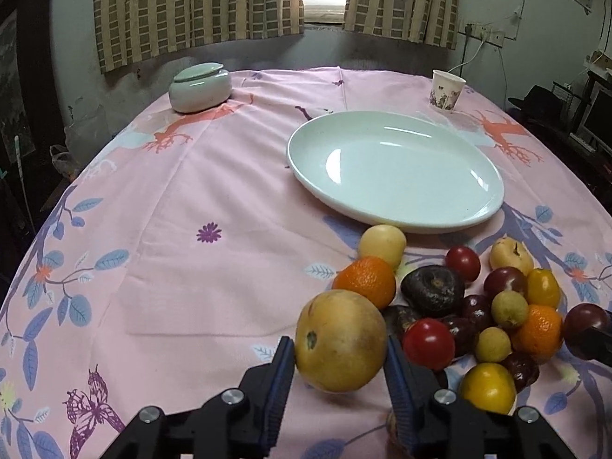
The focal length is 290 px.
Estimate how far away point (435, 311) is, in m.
0.193
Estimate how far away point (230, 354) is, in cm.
17.9
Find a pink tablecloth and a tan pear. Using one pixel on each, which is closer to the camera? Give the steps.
Pink tablecloth: at (198, 198), depth ≈ 28.3 cm
Tan pear: at (341, 340), depth ≈ 10.3 cm
Comparison: 10.3 < 28.3
Closer: tan pear
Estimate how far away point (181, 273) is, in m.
0.219
